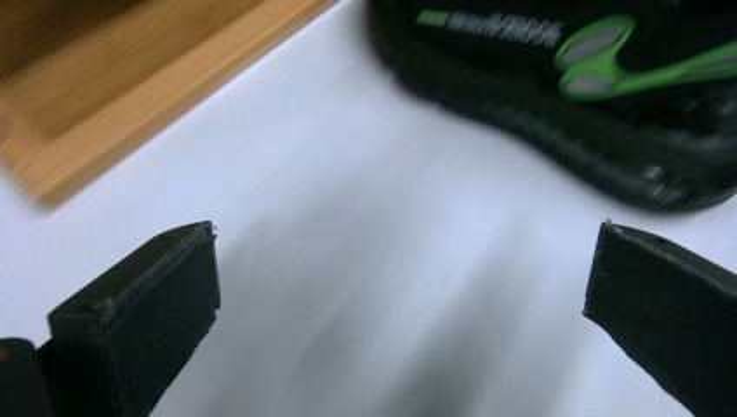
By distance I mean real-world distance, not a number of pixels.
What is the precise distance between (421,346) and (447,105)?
0.371 feet

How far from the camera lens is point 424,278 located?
0.483 feet

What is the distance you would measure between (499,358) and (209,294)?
0.104 m

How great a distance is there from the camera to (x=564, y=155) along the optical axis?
165 millimetres

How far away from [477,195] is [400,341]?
0.229ft

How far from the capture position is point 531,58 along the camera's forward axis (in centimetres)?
14.7

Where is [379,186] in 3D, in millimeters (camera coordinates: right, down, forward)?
(5, -10, 164)

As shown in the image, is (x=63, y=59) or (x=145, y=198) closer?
(x=145, y=198)

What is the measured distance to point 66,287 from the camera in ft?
0.461

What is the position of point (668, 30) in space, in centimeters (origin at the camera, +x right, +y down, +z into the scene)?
(9.5, -5.7, 11.9)

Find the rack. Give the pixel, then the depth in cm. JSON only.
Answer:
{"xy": [131, 96], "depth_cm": 17.1}

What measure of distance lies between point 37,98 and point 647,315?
9.56 inches

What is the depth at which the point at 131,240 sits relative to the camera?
0.149 m

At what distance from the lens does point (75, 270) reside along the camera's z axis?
144 mm

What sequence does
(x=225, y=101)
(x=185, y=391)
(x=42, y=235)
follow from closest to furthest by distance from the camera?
1. (x=185, y=391)
2. (x=42, y=235)
3. (x=225, y=101)

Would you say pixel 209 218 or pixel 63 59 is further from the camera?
pixel 63 59

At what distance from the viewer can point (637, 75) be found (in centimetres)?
13.1

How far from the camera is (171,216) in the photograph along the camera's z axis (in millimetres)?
155
